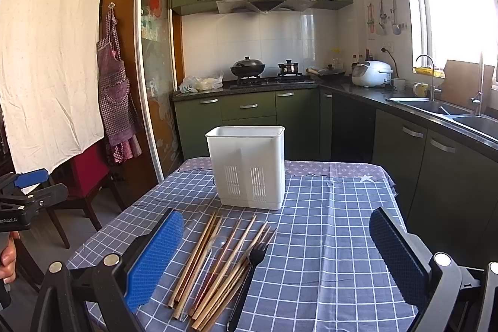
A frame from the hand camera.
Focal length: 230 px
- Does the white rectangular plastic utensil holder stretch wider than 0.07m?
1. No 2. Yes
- 2.
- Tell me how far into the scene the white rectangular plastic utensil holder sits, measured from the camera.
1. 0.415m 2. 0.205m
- 1.
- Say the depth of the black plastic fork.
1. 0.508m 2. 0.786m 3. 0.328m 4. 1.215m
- 3.
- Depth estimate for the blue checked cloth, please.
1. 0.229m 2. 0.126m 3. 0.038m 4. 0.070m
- 1.
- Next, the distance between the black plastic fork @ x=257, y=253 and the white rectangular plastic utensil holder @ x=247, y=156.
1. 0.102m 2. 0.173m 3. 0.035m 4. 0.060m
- 2.
